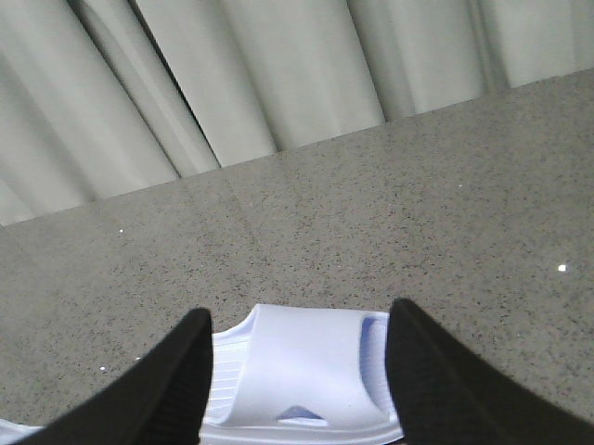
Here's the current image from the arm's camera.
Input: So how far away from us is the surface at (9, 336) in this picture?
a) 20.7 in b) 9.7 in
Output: a
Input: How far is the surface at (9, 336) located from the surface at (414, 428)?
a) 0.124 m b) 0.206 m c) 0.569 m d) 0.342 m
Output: c
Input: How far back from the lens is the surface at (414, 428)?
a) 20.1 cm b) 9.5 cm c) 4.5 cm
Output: b
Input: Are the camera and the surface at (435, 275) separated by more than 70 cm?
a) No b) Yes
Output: a
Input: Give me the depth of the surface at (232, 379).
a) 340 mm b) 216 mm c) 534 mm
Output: a
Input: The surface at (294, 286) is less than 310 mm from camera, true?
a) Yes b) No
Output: b
